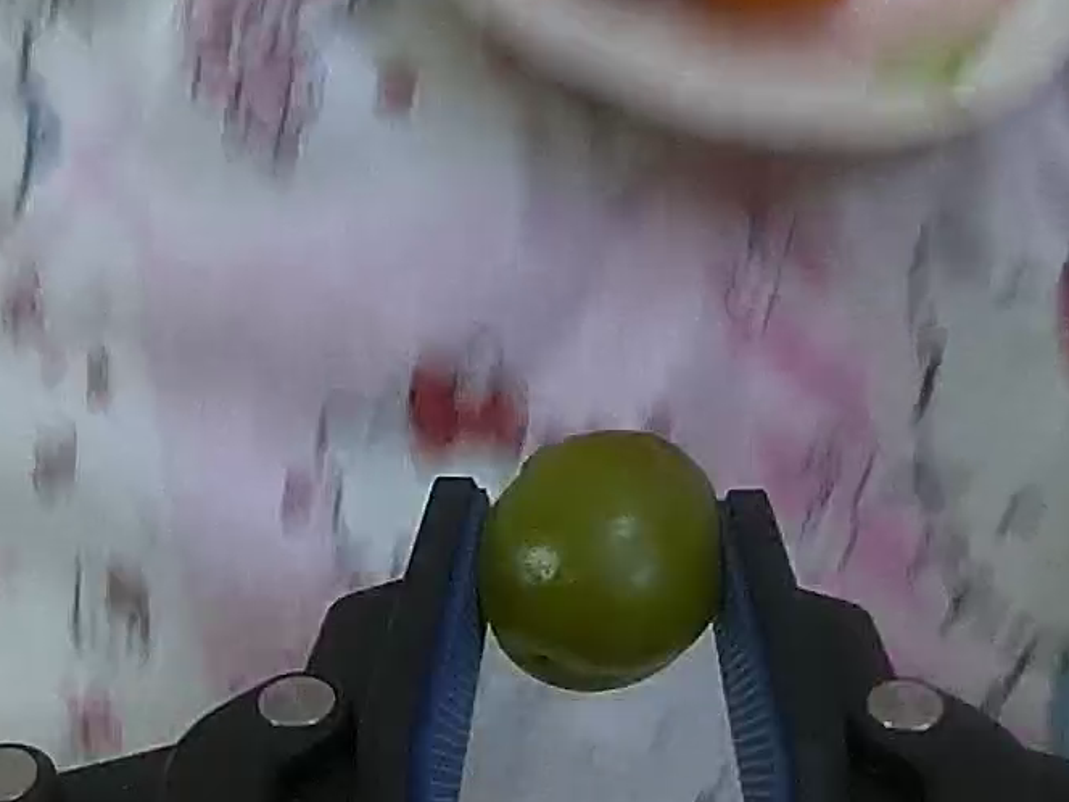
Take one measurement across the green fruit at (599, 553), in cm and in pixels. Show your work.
Actual size ≈ 3.1 cm
Opposite edges: (599, 434), (599, 690)
Size in pixels = 690 − 434 = 256 px
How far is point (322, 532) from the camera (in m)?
0.18
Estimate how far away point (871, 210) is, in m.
0.22
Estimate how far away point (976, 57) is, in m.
0.22
